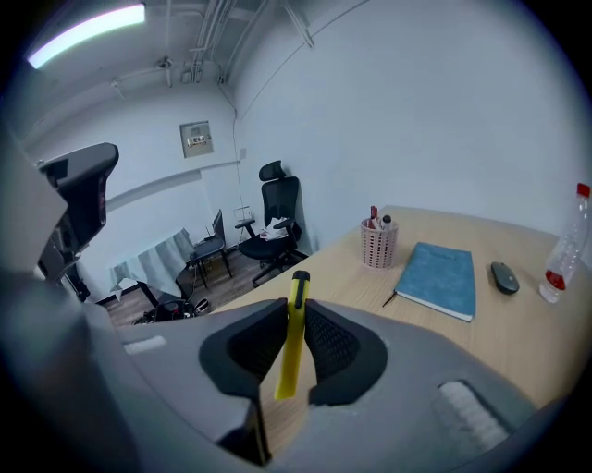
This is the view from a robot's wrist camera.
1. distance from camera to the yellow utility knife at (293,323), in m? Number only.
0.10
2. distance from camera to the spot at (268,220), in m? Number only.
1.50
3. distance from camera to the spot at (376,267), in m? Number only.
0.27
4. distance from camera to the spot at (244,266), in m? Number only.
1.74
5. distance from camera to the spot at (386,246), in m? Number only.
0.25
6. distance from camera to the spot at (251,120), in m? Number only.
1.48
